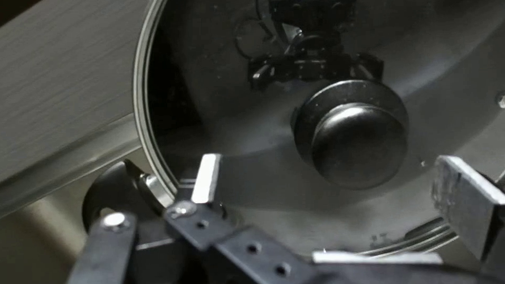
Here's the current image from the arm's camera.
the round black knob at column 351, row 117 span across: 5.4 centimetres
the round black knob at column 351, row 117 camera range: 18.0 centimetres
